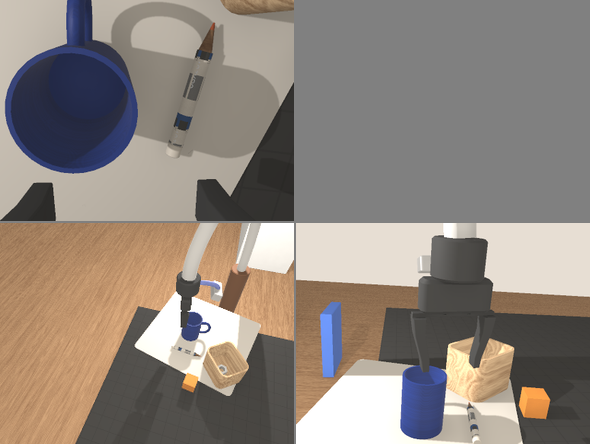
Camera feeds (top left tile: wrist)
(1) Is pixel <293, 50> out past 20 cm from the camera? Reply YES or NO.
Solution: YES.
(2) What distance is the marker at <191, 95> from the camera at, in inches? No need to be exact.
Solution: Looks like 9 in.
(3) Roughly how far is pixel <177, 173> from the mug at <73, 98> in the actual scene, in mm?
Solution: About 117 mm.
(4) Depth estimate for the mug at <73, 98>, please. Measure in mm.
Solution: I'd say 240 mm.
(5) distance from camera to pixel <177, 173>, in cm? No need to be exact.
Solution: Approximately 27 cm.
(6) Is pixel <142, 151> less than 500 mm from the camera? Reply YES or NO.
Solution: YES.
